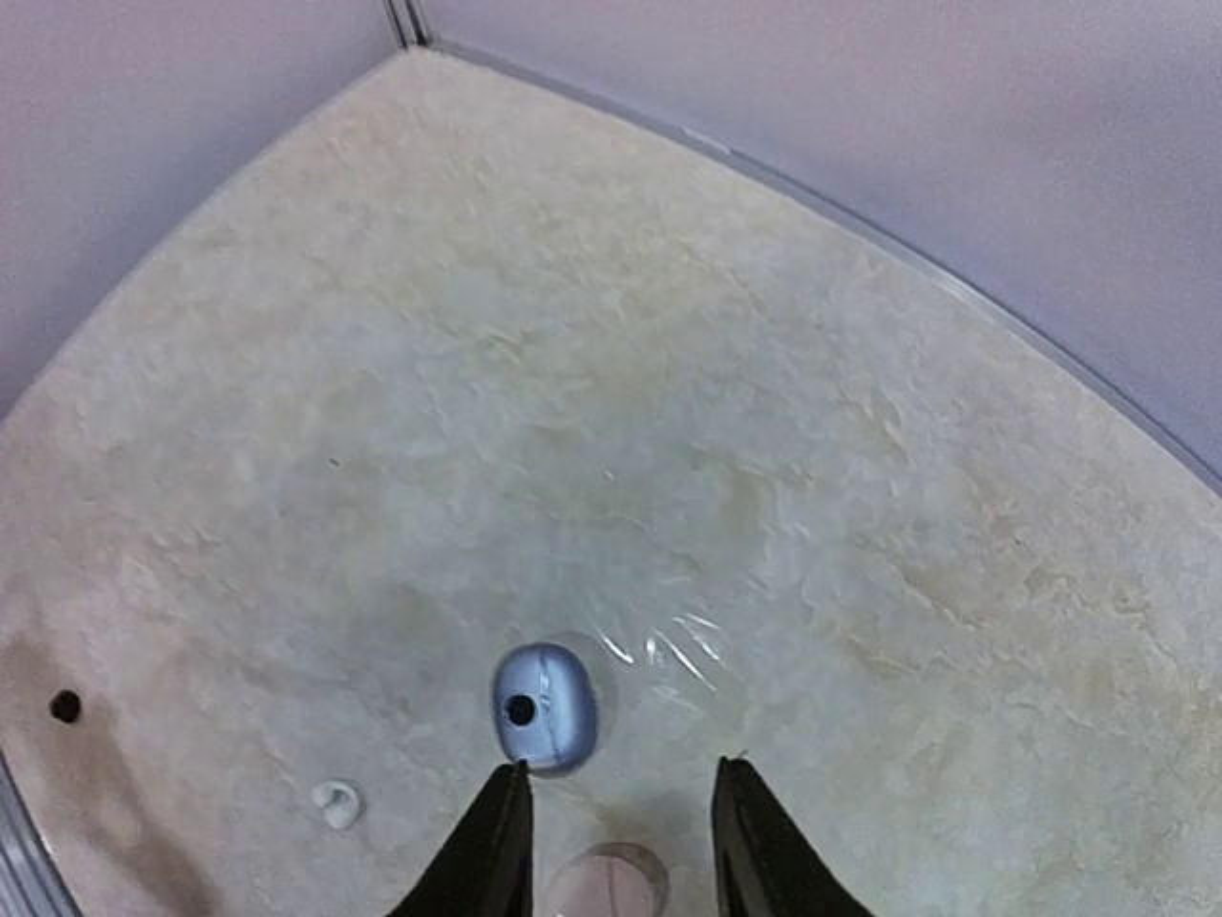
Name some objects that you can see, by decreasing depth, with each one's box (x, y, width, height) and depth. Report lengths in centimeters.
- clear plastic object: [596, 611, 151, 107]; 30.8 cm
- small white object: [311, 779, 52, 52]; 28.7 cm
- small black object: [504, 693, 33, 33]; 27.8 cm
- blue plastic object: [493, 642, 105, 134]; 27.5 cm

